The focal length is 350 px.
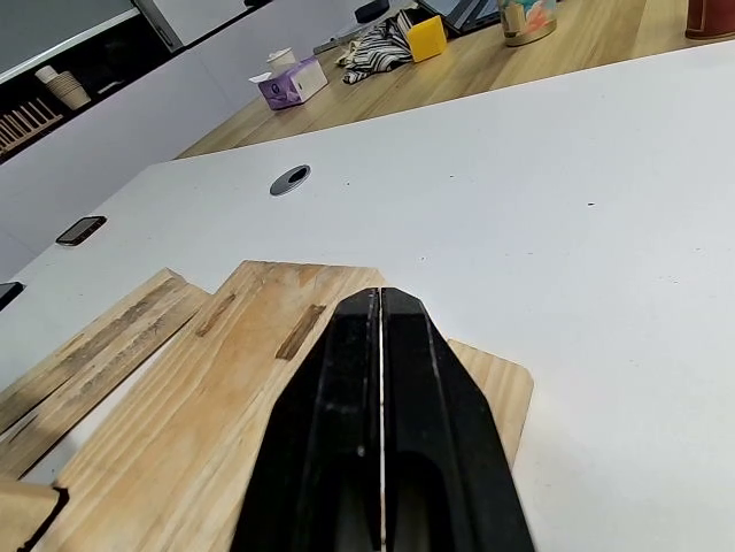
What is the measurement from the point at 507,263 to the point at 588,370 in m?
0.08

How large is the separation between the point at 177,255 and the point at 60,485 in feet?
0.92

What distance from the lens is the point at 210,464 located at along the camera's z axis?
0.562 feet

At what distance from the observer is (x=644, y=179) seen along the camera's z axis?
0.661 feet

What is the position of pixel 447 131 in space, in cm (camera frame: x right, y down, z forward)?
(7.2, -15.6, 35.2)

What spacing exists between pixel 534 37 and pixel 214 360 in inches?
21.17

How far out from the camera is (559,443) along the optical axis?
12.9 centimetres

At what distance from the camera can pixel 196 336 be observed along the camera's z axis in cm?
24.3

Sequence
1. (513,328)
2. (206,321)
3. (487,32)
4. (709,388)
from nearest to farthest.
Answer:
(709,388) < (513,328) < (206,321) < (487,32)

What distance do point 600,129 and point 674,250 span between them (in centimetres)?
13.1

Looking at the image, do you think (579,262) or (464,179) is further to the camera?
(464,179)

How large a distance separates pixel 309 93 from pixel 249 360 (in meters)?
0.77

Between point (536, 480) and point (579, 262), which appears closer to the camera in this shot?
point (536, 480)

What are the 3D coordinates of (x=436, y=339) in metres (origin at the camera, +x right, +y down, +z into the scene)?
(0.013, 0.011, 0.074)

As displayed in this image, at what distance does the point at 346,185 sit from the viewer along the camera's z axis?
1.196 feet

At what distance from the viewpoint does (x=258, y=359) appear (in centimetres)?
20.6

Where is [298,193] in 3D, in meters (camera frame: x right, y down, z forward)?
(-0.090, -0.108, 0.405)

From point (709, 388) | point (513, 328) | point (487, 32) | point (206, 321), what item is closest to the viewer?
point (709, 388)

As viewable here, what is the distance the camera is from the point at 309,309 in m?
0.22

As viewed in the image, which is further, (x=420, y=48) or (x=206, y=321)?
(x=420, y=48)

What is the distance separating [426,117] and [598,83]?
166 millimetres

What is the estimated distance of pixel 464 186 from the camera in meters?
0.27

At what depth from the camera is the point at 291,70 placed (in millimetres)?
759
